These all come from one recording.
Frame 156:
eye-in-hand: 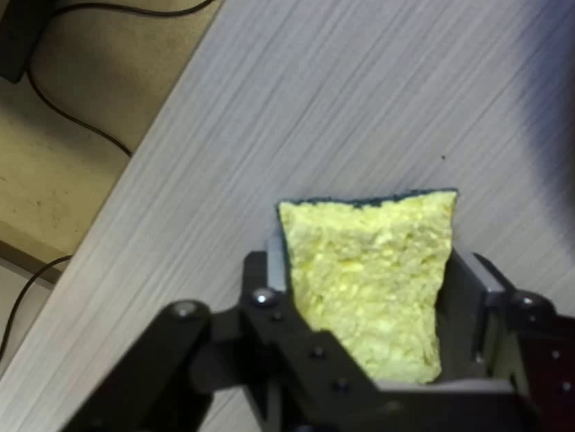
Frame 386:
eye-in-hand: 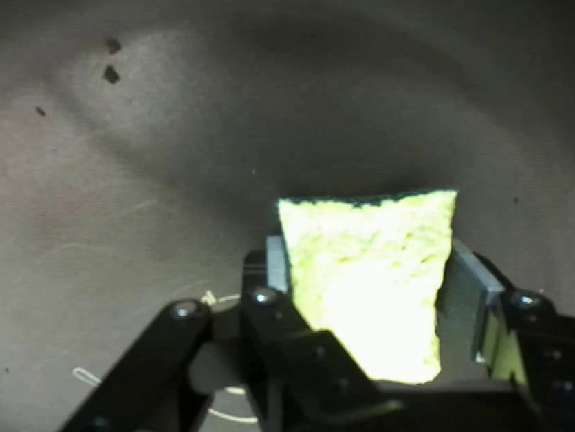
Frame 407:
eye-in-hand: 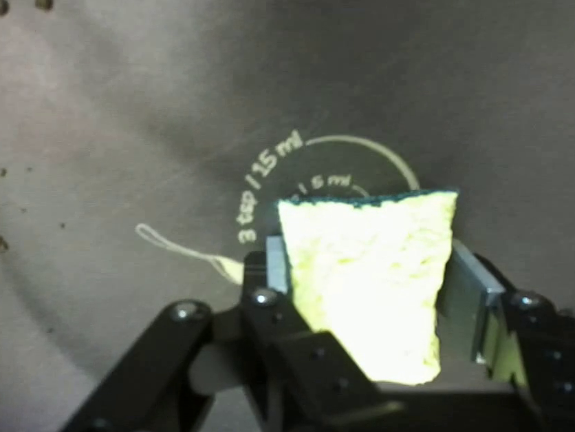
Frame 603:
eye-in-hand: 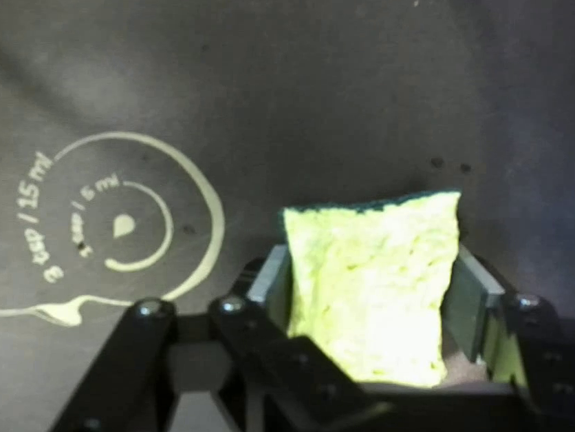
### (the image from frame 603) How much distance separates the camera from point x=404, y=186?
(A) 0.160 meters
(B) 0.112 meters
(A)

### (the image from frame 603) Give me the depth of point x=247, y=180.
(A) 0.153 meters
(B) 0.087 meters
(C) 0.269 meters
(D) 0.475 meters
(A)

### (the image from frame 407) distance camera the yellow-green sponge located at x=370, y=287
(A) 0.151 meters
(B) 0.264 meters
(A)

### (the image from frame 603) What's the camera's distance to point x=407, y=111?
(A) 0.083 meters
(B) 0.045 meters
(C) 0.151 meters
(C)

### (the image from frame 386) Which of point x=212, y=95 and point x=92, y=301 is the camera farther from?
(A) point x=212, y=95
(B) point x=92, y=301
(B)

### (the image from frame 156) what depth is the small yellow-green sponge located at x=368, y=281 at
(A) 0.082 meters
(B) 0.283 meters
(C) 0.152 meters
(C)

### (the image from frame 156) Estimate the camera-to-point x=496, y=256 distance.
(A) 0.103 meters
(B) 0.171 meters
(B)

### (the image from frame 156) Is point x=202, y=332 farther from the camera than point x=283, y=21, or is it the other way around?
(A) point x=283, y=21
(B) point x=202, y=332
(A)

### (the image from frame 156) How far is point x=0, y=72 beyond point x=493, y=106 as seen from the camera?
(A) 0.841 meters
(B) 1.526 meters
(A)

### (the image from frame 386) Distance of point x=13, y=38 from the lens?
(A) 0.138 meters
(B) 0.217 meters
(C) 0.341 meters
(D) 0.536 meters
(A)

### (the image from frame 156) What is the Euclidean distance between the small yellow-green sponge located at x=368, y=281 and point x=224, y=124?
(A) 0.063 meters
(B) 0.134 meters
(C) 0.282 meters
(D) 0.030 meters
(A)

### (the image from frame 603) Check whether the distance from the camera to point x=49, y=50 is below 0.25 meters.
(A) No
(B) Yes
(B)

